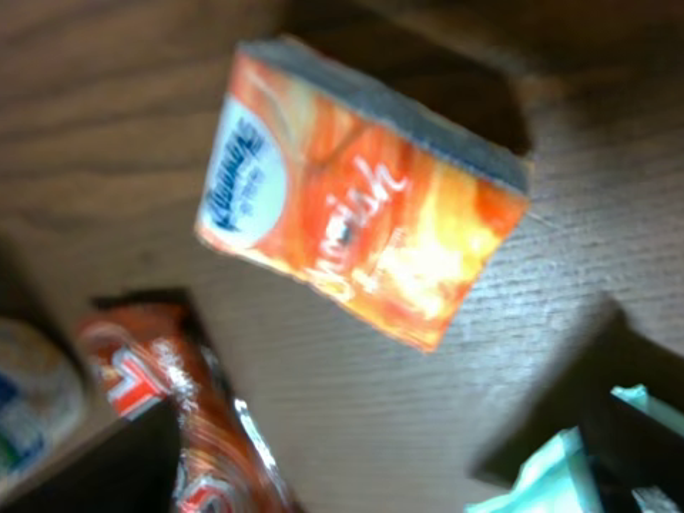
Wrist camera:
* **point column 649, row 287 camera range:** 121 mm
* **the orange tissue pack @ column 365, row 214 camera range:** 93 mm
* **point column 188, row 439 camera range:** 180 mm
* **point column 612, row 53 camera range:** 101 mm
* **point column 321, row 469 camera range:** 200 mm
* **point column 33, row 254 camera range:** 194 mm
